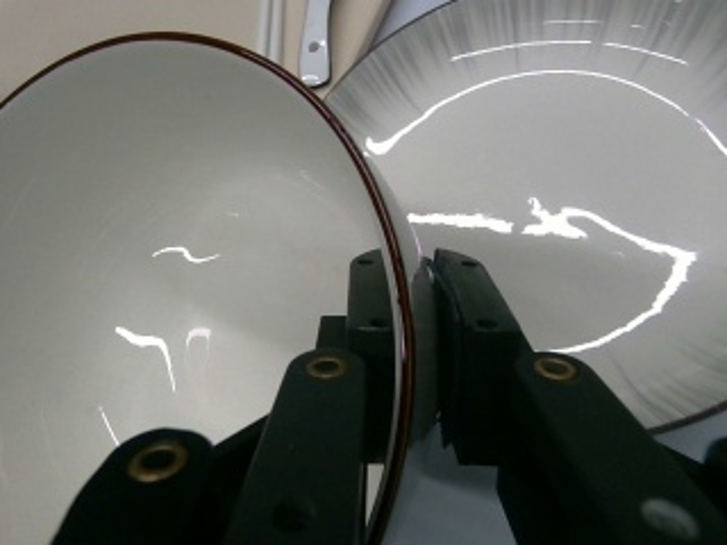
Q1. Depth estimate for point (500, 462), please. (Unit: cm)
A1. 7.7 centimeters

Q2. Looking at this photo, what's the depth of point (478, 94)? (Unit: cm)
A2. 21.3 centimeters

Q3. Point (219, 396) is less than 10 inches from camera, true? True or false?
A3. true

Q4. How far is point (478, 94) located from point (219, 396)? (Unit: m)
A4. 0.163 meters

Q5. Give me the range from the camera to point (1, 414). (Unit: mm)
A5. 162 millimeters

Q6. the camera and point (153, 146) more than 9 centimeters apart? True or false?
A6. true

